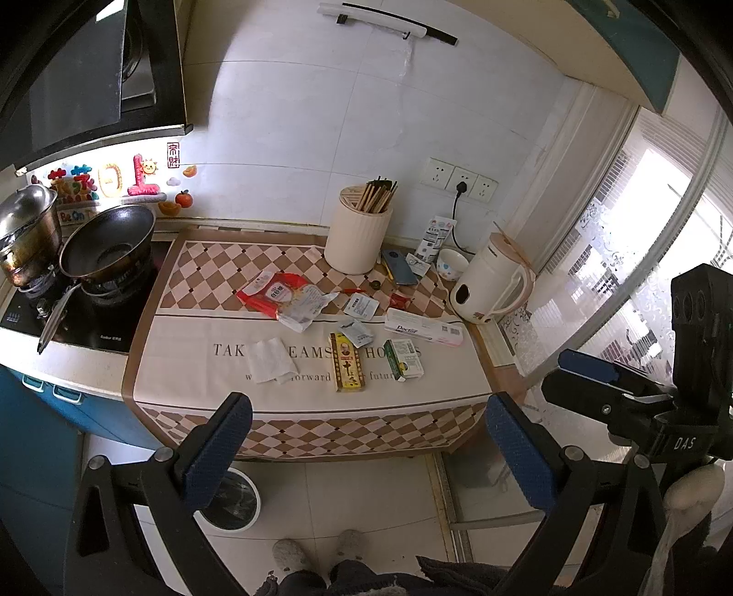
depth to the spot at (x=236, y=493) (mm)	824
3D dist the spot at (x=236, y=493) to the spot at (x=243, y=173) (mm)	1123
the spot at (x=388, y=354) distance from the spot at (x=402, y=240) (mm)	450
